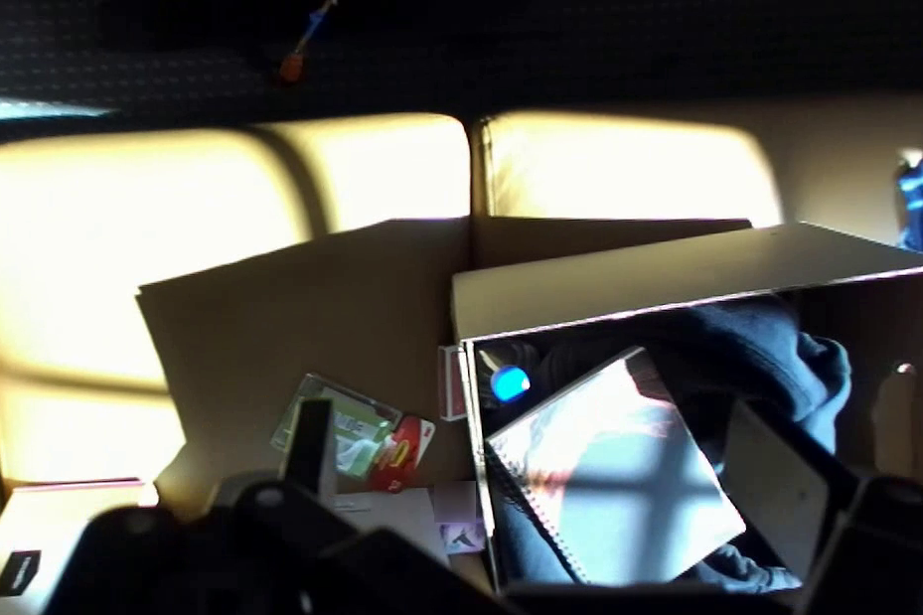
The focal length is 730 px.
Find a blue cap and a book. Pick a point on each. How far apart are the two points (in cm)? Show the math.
Blue cap: at (509, 381), depth: about 62.6 cm
Book: at (606, 468), depth: about 63.4 cm
Difference across the image: about 11.5 cm
Depth difference = 63.4 - 62.6 = 0.8 cm
Total distance = sqrt(difference across the image^2 + depth difference^2) = sqrt(11.5^2 + 0.8^2) = 11.5 cm
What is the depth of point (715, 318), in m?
0.570
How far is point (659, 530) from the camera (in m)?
0.655
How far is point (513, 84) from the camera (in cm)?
120.1
